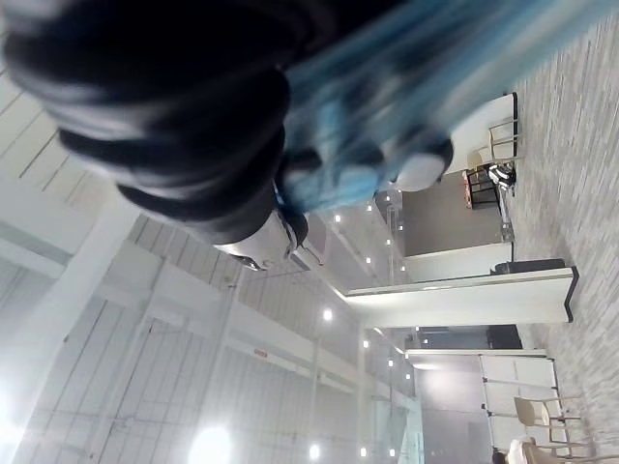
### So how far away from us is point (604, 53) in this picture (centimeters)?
160.0

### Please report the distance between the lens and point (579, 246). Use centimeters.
256.0

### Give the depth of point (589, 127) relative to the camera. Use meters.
1.991

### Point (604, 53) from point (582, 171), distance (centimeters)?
93.5

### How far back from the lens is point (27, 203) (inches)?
66.9

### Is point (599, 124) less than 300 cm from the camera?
Yes

